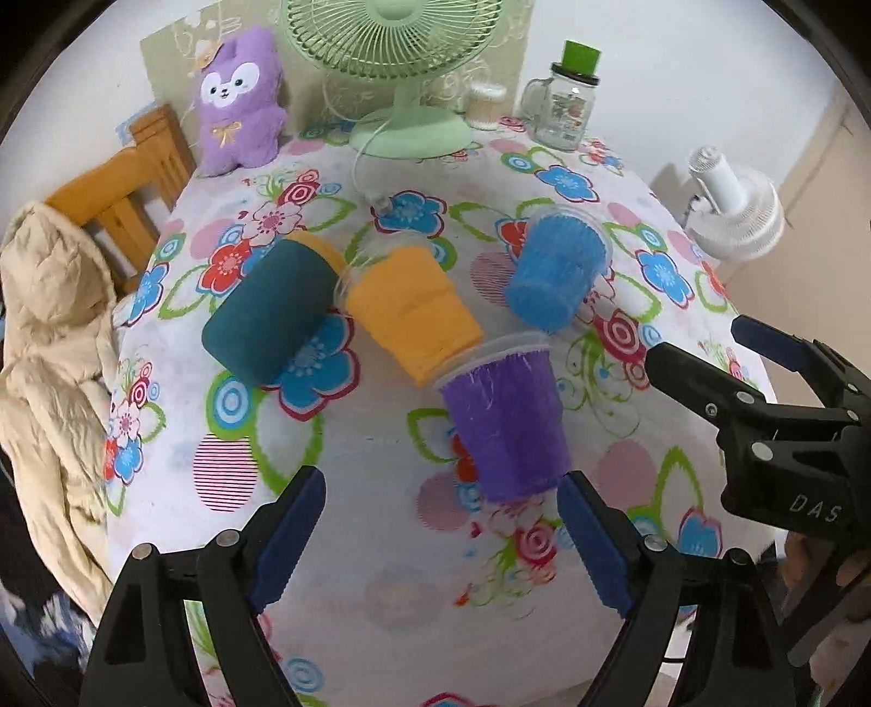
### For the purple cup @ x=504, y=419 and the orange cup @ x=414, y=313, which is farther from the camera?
orange cup

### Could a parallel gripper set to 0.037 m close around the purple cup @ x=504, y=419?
no

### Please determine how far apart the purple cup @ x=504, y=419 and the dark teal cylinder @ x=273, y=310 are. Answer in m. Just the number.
0.157

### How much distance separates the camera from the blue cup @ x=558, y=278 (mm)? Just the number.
211

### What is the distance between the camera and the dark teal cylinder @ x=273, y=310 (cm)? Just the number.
19.5

